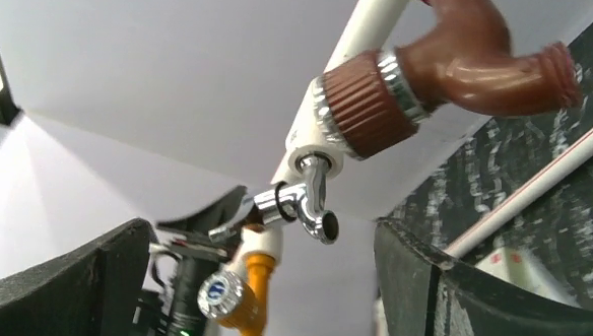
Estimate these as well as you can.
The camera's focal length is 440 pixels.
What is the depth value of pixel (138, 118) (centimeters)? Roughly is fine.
I'd say 102 cm.
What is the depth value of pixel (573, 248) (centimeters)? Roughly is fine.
I'd say 54 cm.
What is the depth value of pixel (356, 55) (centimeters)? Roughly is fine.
I'd say 27 cm.
